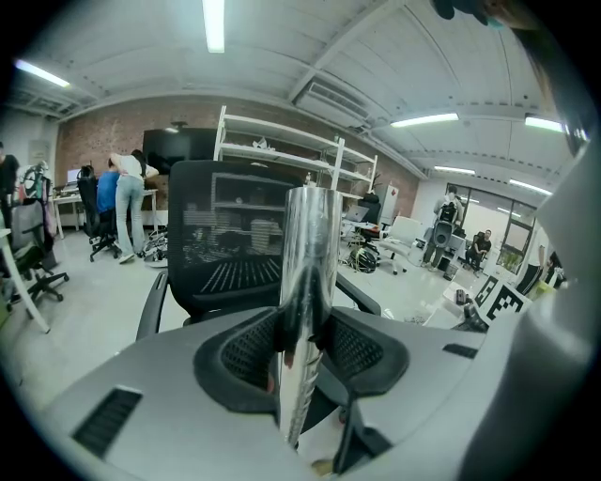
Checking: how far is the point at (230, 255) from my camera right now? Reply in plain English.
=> Looks like 0.45 metres.
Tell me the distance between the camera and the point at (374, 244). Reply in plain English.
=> Roughly 3.13 metres.
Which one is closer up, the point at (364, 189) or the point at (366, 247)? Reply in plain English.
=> It looks like the point at (366, 247) is nearer.
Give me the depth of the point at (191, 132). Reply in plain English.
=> 1.55 metres.
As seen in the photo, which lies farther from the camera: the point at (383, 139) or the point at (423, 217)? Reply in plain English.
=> Looks like the point at (423, 217).
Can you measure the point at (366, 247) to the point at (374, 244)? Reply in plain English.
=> Roughly 0.40 metres.
